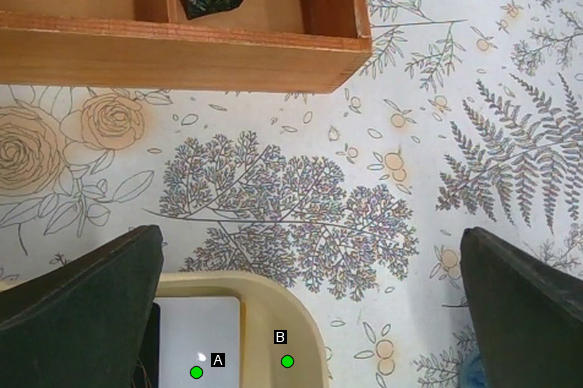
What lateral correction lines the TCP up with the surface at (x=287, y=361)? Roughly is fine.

left: 1 centimeter

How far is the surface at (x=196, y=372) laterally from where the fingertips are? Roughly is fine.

left: 5 centimeters

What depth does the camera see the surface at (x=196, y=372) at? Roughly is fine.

20 centimeters

